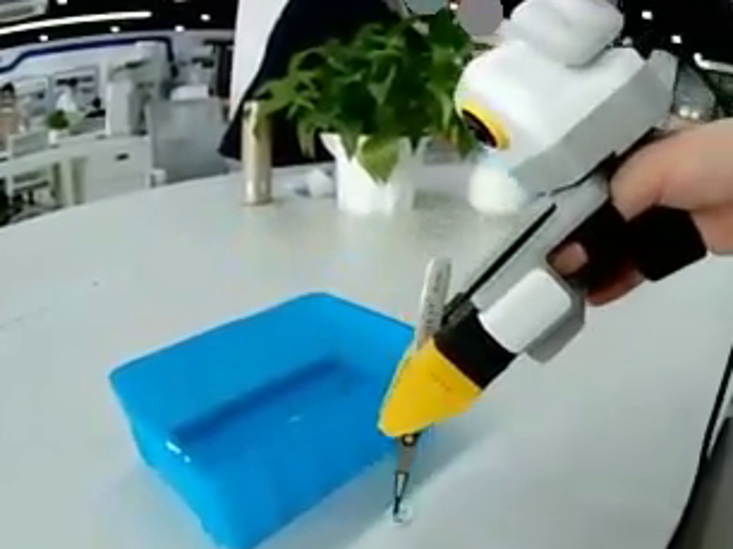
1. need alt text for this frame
A hand holds a gripper device with a yellow tip over a white table, next to an open bin and a potted plant.
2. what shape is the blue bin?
It's a rectangular open-top bin with rounded corners.
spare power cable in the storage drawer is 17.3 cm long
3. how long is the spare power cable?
17.3 cm
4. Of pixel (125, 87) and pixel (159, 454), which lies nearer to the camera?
pixel (159, 454)
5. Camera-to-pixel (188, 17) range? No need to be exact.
180 in
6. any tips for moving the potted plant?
Hold the pot, keep it upright.
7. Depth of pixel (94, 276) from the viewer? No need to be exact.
22 in
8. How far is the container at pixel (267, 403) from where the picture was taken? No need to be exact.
13 in
